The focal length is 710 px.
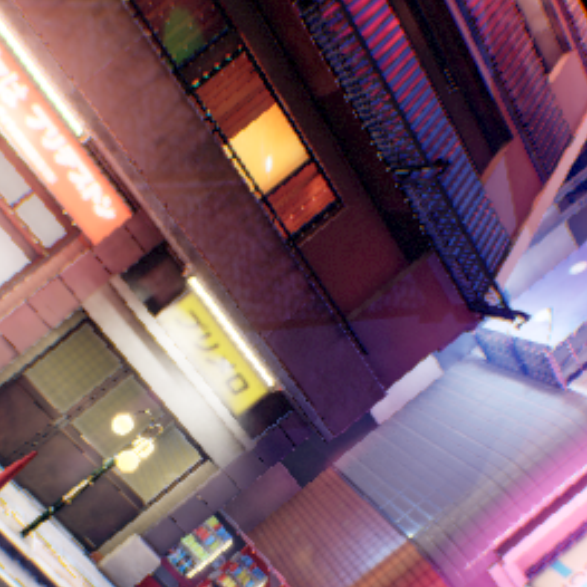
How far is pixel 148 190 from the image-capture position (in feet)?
32.0

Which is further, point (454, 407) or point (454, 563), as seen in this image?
point (454, 407)

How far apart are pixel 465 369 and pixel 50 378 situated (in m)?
9.92

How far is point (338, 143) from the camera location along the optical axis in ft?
38.9

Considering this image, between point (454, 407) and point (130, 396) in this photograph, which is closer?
point (130, 396)

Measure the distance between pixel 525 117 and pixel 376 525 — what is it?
830 centimetres

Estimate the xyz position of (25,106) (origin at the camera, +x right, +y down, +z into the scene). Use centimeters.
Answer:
(-362, -240, 1011)

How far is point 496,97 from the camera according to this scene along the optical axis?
44.6 ft

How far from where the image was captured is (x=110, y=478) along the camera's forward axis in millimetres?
11048

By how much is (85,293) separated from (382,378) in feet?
15.4

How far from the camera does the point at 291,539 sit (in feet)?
51.7

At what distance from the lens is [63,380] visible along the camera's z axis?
44.2 ft

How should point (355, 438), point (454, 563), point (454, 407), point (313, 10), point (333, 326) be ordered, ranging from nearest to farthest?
point (313, 10) → point (333, 326) → point (454, 563) → point (454, 407) → point (355, 438)

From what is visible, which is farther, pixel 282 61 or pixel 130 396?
pixel 130 396

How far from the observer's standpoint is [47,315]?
10347mm

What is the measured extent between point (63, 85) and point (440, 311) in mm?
6232

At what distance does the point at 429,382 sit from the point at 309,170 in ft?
26.3

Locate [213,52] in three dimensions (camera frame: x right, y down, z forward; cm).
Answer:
(-121, -336, 1128)

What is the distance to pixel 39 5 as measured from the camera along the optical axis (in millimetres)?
9133

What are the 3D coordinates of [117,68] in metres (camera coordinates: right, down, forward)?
(-2.21, -2.67, 9.47)

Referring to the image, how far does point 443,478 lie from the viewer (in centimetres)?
1457

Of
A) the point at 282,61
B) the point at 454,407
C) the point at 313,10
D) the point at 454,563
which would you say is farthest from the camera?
the point at 454,407

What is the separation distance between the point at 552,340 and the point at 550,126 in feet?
13.4
